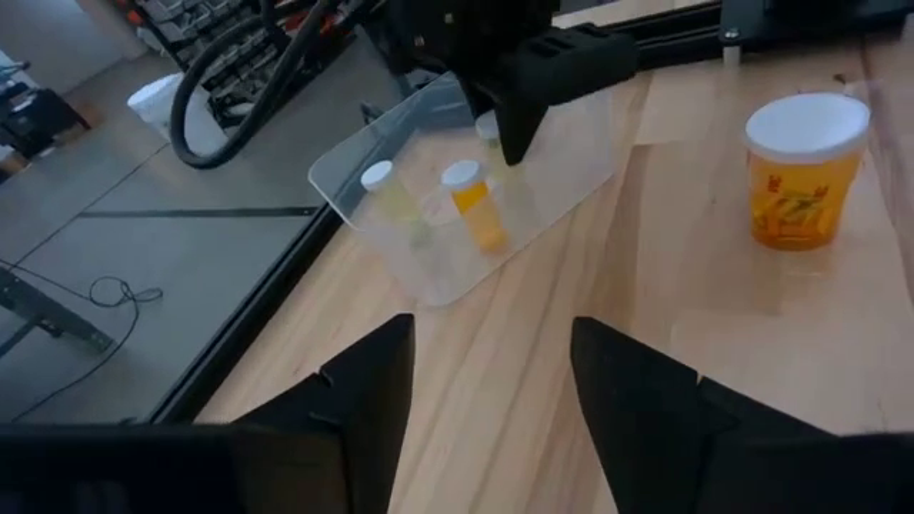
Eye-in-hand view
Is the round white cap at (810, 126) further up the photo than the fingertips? Yes.
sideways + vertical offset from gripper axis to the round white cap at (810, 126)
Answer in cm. Aligning the claw with the round white cap at (810, 126) in the end effector's frame takes 14.5 cm to the right and 4.2 cm up.
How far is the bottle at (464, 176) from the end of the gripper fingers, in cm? Looks like 19.0 cm.
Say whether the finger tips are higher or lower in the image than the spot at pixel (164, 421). The finger tips are higher in the image.
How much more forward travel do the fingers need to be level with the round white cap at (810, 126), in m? Roughly 0.116 m.
